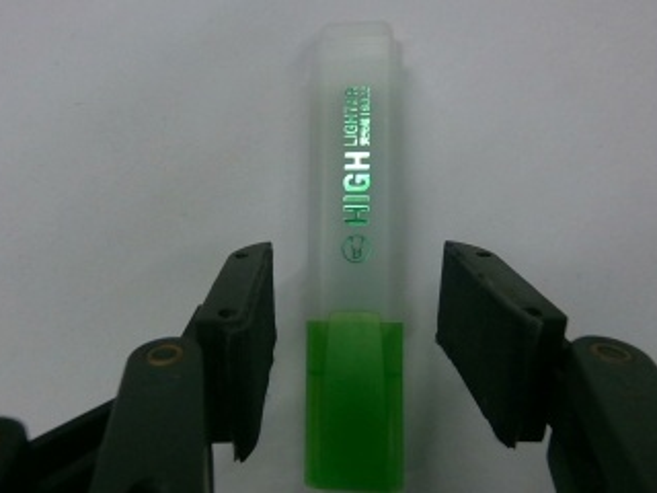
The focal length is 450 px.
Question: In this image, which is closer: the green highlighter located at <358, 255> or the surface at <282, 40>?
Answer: The green highlighter located at <358, 255>

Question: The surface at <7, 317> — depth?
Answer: 13.3 cm

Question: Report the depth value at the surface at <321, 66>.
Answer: 12.5 cm

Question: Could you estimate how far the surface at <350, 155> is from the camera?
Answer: 11.8 cm

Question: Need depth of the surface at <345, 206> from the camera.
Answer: 11.6 cm

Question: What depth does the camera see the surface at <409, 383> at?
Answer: 12.1 cm

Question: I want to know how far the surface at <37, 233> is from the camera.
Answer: 13.6 cm

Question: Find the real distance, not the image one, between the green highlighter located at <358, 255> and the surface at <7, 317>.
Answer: 10.8 cm

